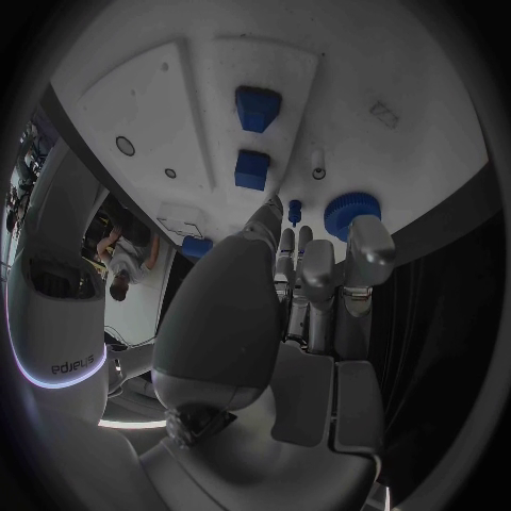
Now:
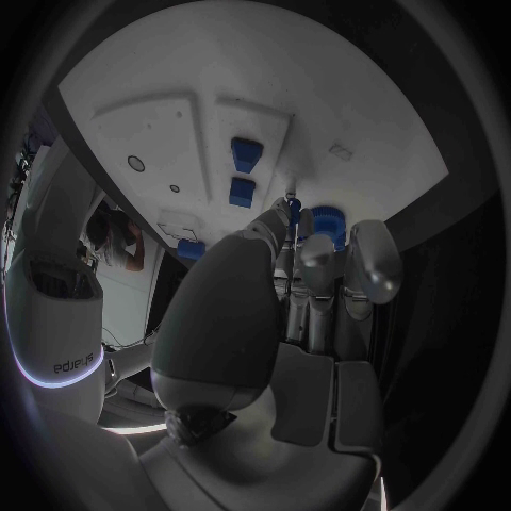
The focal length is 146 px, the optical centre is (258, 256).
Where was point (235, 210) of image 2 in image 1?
[244, 197]
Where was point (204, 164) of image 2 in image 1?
[203, 136]
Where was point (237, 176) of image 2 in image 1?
[246, 148]
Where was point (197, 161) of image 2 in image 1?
[193, 130]
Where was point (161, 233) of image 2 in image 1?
[164, 229]
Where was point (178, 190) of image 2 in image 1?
[174, 174]
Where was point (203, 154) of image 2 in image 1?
[201, 122]
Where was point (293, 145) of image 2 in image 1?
[322, 100]
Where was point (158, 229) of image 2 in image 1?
[159, 224]
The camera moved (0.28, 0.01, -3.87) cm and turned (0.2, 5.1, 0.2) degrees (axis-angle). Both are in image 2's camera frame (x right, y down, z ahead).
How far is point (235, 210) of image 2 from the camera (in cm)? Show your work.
Same point in image 1: (244, 197)
Lens distortion: too large to triangulate
Estimated depth ≈ 17.6 cm
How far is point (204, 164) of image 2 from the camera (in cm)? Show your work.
Same point in image 1: (203, 136)
Lens distortion: too large to triangulate
Estimated depth ≈ 12.5 cm
